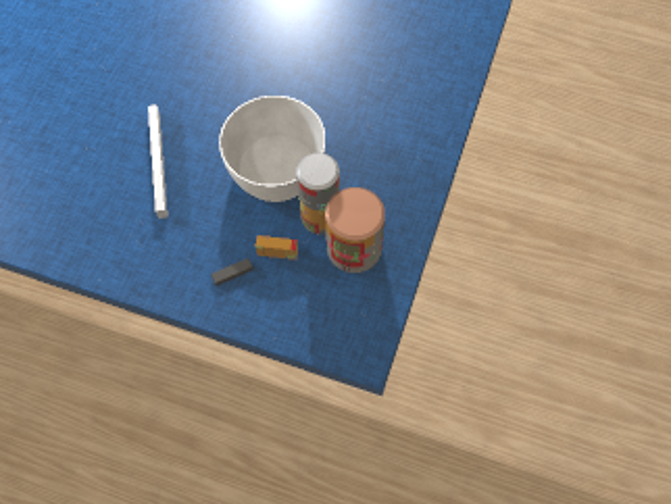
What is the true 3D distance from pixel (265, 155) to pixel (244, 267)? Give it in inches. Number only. 7
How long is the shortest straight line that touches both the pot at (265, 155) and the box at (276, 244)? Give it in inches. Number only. 2
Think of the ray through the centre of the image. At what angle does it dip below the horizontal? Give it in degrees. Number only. 66
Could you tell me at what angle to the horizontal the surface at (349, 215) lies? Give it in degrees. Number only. 0
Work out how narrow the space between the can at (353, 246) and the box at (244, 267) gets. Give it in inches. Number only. 4
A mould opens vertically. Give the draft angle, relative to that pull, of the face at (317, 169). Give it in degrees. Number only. 90
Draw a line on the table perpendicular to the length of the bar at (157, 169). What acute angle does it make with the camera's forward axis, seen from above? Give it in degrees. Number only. 81
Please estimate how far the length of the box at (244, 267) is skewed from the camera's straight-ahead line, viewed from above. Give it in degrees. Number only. 66
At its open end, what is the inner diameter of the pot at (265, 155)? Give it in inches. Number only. 5
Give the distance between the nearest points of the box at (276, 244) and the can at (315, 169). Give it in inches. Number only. 1
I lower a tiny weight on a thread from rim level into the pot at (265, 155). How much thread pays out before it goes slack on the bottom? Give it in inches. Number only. 3
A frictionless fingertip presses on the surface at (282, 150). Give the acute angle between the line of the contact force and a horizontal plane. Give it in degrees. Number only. 90
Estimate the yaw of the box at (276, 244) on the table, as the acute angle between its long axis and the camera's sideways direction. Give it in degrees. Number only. 7
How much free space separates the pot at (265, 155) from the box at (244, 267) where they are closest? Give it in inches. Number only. 3
